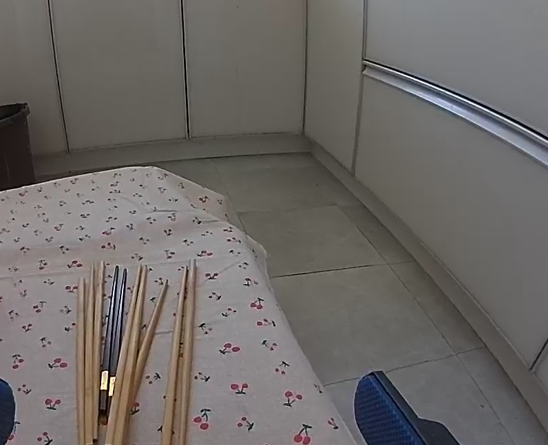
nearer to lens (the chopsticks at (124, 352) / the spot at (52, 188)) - the chopsticks at (124, 352)
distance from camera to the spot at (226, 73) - 1.32 metres
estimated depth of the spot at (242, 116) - 1.41 metres
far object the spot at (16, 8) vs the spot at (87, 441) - the spot at (16, 8)
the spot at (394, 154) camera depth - 0.96 metres
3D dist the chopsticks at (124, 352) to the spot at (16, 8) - 1.20 metres
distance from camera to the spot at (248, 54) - 1.31 metres
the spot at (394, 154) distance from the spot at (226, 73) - 0.64 metres
